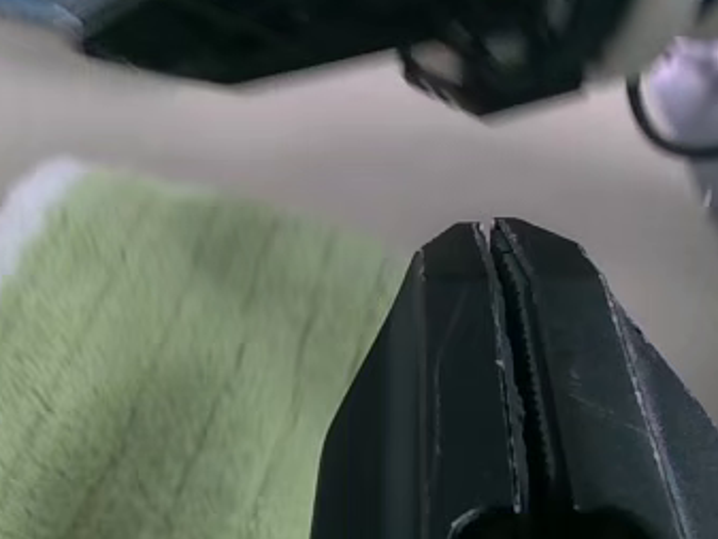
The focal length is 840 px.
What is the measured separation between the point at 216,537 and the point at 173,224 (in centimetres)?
7.9

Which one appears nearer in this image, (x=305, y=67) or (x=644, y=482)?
(x=644, y=482)

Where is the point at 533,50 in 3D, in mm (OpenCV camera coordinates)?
(35, -44, 162)

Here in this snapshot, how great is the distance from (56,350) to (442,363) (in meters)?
0.118

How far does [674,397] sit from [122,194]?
161mm

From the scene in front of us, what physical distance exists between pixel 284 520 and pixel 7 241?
86 millimetres

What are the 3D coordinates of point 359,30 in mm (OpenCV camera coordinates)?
(0, -45, 154)

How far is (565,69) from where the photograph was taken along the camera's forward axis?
0.165m

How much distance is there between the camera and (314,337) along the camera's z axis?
18.9cm

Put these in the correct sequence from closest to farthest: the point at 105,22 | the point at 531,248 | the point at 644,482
the point at 644,482 < the point at 531,248 < the point at 105,22

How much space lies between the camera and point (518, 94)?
0.169 metres

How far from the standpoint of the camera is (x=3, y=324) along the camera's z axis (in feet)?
0.552

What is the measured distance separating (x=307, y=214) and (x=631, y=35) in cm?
10.4

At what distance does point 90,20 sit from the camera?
141 millimetres

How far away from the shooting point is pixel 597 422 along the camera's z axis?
0.063 metres

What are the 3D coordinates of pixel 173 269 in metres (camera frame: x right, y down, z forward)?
(-0.041, 0.000, 0.191)

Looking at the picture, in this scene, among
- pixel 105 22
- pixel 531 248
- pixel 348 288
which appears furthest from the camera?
pixel 348 288

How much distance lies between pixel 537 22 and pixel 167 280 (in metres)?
0.097

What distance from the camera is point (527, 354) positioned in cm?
6.9

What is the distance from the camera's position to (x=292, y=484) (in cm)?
16.1

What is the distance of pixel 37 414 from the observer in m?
0.155

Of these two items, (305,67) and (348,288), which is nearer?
(305,67)
